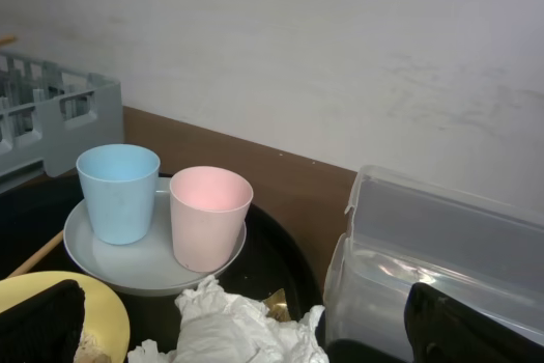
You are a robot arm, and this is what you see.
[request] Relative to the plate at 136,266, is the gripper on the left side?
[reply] nope
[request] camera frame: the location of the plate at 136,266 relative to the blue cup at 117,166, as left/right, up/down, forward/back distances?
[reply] 0.027m right, then 0.098m down, then 0.024m back
